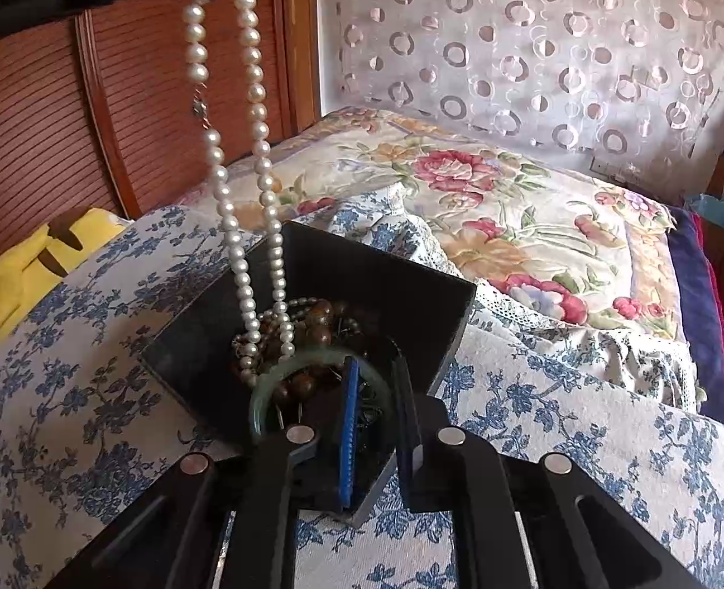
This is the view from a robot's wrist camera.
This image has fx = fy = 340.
1. camera-to-surface at 562,153 minus camera-to-blue-flowered cloth near 573,438?
137.4 cm, approximately.
2. Where along the depth axis is the black tray near 422,309, counting from the camera?
It's roughly 18.7 cm from the lens.
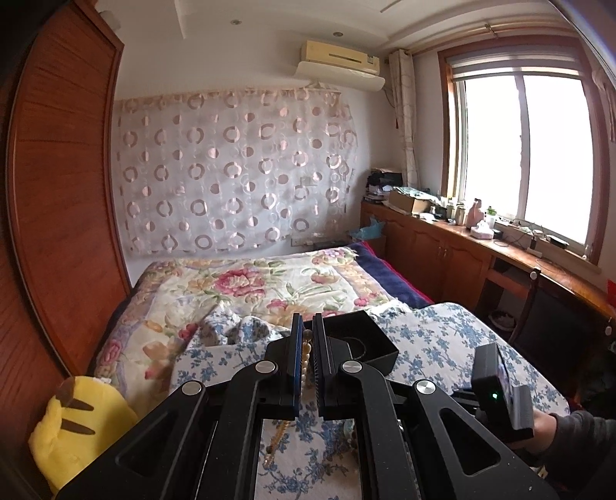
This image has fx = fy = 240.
3. Where along the depth axis is the surface at 326,70, counting from the camera?
It's roughly 161.3 cm from the lens.
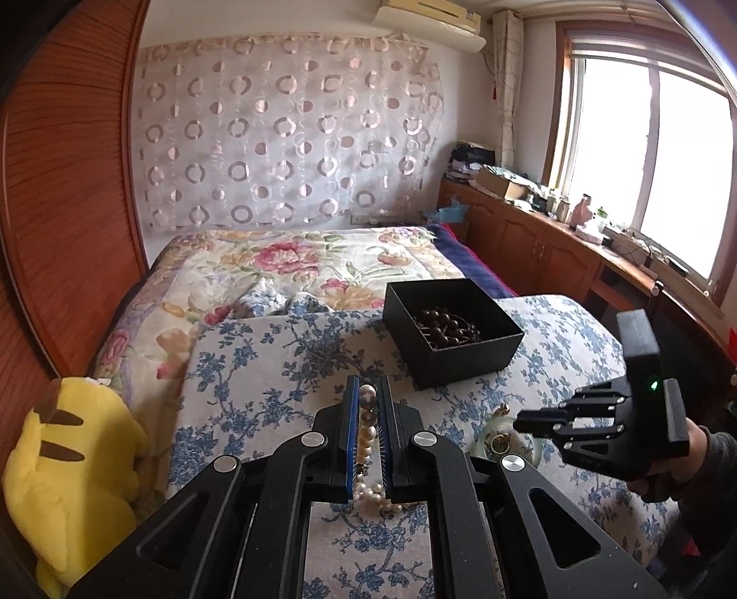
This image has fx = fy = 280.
4. Where along the depth axis is the black open box near 452,332, counting from the camera?
It's roughly 32.5 cm from the lens.
